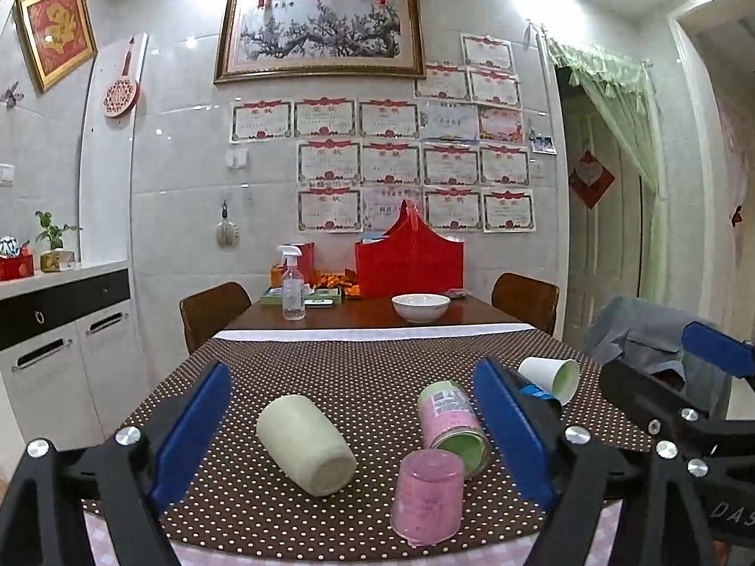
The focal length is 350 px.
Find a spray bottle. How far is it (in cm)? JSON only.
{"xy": [292, 281], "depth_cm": 102.1}
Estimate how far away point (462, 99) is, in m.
1.427
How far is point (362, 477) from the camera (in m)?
0.330
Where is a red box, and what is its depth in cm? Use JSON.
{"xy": [409, 258], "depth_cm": 130.9}
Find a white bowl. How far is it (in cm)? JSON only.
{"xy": [420, 307], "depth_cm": 92.3}
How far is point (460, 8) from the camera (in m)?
1.359
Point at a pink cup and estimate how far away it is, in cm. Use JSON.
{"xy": [428, 497], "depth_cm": 23.1}
